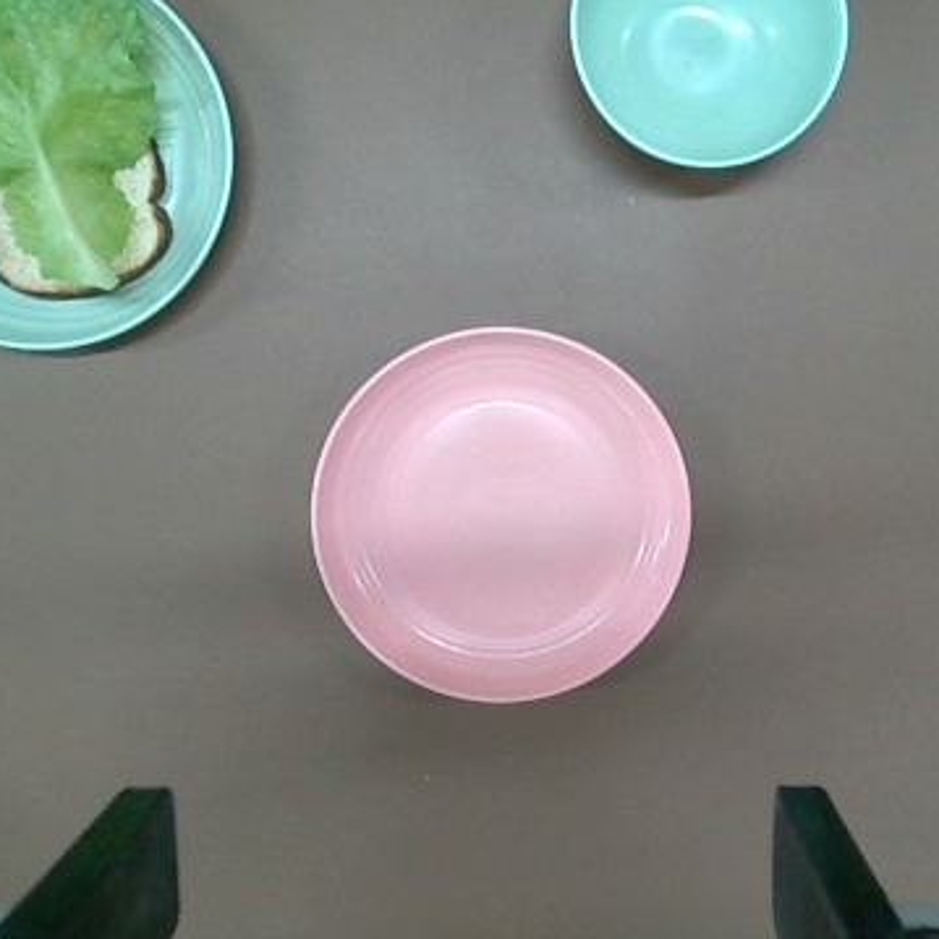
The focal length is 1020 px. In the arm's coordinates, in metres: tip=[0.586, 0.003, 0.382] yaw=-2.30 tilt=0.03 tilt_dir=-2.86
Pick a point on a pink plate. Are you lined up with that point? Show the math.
Pink plate: pixel (500, 493)
Spot straight below the gripper: (505, 469)
Error right in the picture ≈ -0.003 m
Error up in the picture ≈ -0.013 m
Picture right, in the arm's axes = (cos(yaw), sin(yaw)) = (cos(-2.30), sin(-2.30)) = (-0.666, -0.746)
Picture up, in the arm's axes = (-sin(yaw), cos(yaw)) = (0.746, -0.666)
Move = error right × picture right + error up × picture up = -0.003 × (-0.666, -0.746) + (-0.013) × (0.746, -0.666) = (-0.008, 0.011) m
Goal = tip + move = (0.586, 0.003) + (-0.008, 0.011) = (0.578, 0.014) m
Distance to move = √((-0.008)² + 0.011²) = 0.014 m
Lined up (within 0.02 m)? 0.014 < 0.02, so yes
